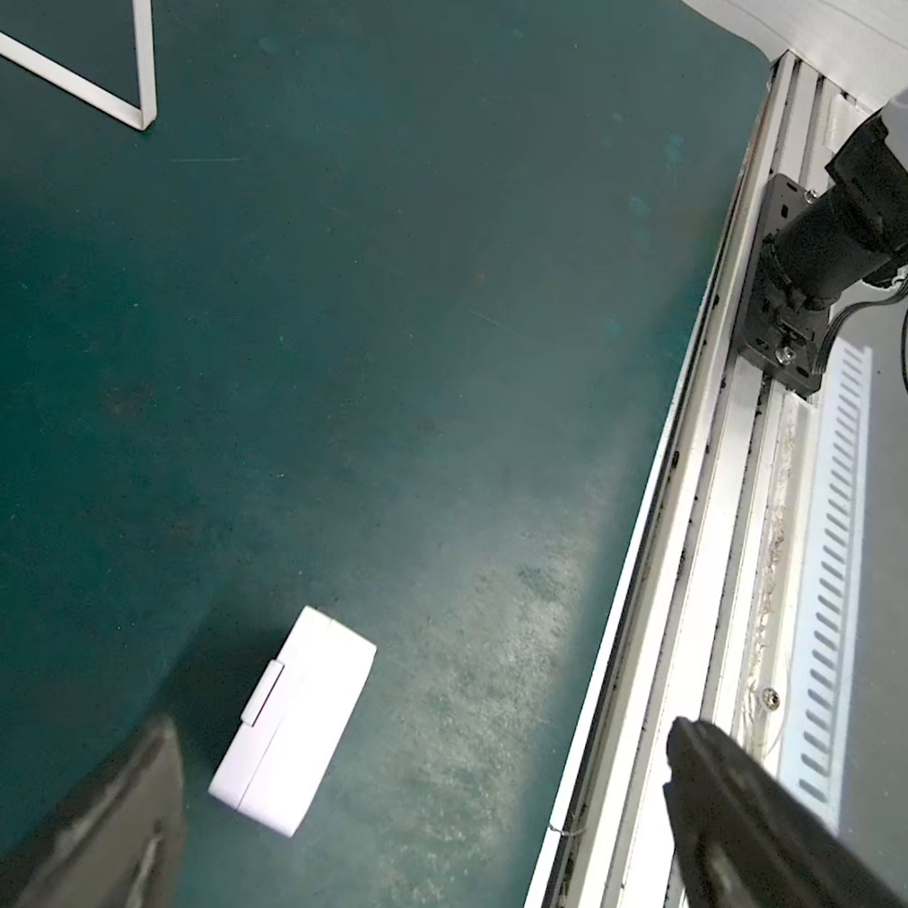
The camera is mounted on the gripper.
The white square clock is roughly 3 cm across.
